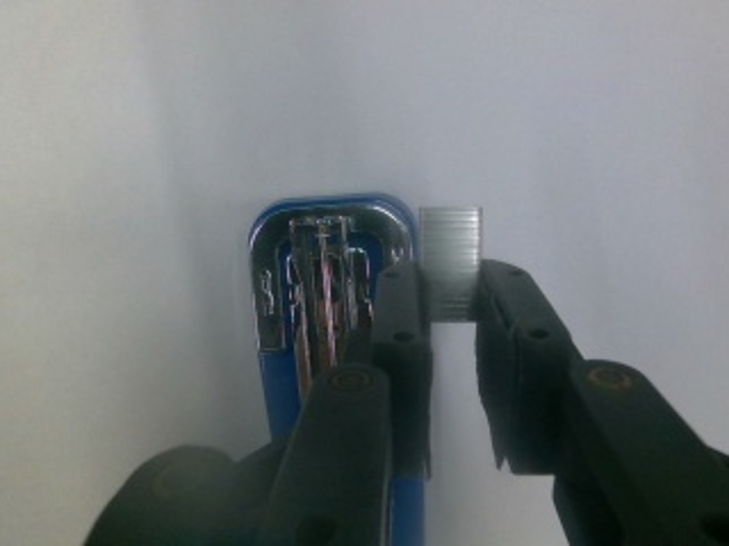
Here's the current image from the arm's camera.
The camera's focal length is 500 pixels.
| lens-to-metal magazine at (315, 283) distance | 15.8 cm |
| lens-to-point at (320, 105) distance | 17.2 cm |
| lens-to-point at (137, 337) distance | 18.2 cm |
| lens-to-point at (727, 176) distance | 16.3 cm |
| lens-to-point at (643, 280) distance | 16.8 cm |
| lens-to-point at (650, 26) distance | 16.2 cm |
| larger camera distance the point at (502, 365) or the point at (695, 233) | the point at (695, 233) |
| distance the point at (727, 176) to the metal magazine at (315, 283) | 14.8 cm |
